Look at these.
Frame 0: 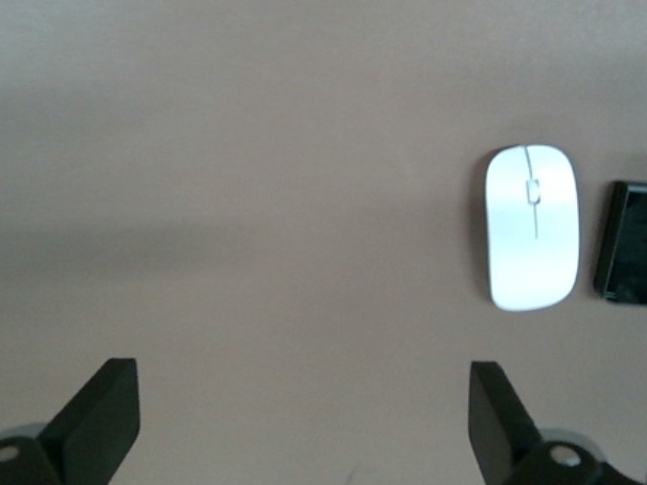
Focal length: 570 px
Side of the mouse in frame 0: right.
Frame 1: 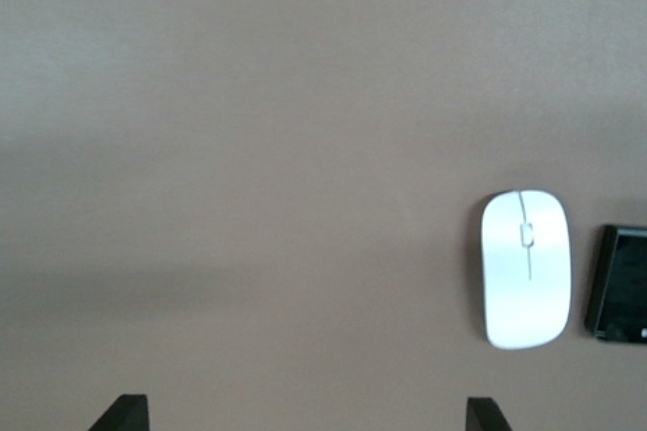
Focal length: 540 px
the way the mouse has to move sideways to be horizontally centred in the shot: left.
